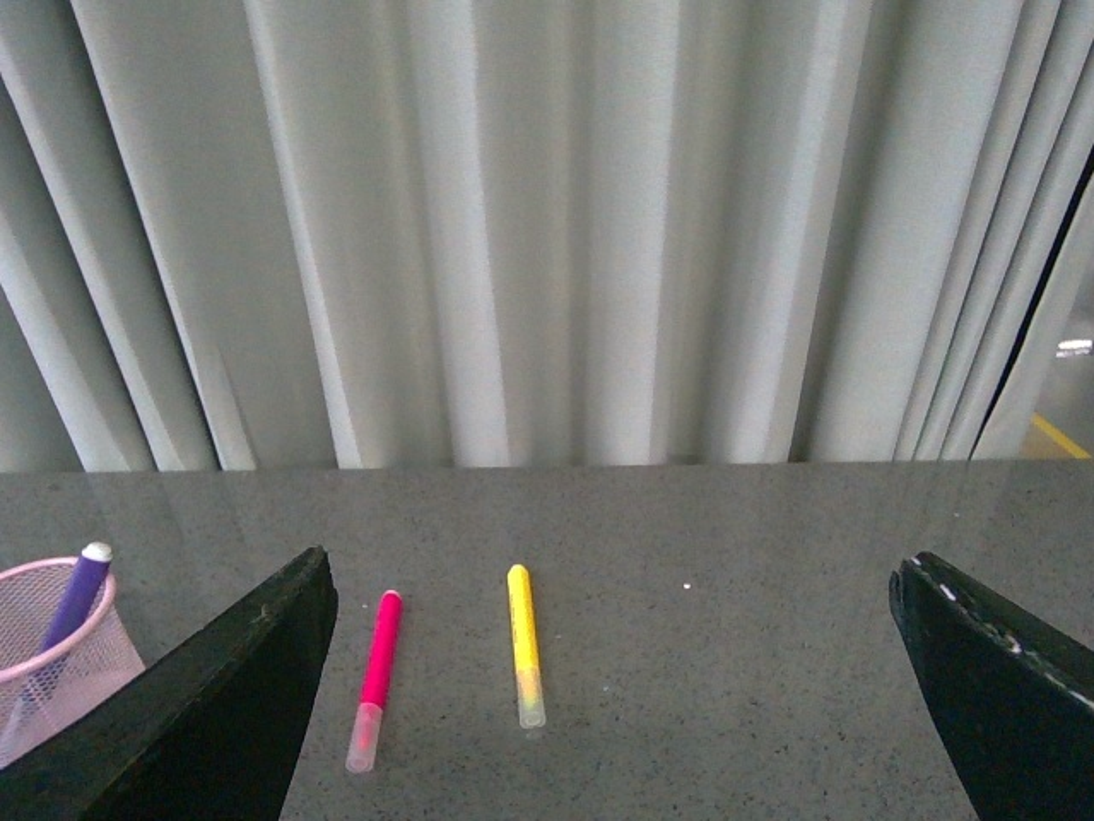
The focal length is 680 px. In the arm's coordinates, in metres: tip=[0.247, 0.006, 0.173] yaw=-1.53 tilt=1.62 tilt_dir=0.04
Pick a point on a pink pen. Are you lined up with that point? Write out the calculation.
Pink pen: pixel (378, 674)
Spot straight below the gripper: below the picture
Error right in the picture ~ -0.125 m
Error up in the picture ~ 0.230 m
Picture right, in the arm's axes = (cos(yaw), sin(yaw)) = (cos(-1.53), sin(-1.53)) = (0.041, -0.999)
Picture up, in the arm's axes = (-sin(yaw), cos(yaw)) = (0.999, 0.041)
Move = error right * picture right + error up * picture up = -0.125 * (0.041, -0.999) + 0.230 * (0.999, 0.041) = (0.225, 0.134) m
New position = tip + move = (0.247, 0.006) + (0.225, 0.134) = (0.472, 0.140) m
Length of the move = sqrt(0.225**2 + 0.134**2) = 0.262 m
Lined up (within 0.02 m)? 0.262 >= 0.02, so no
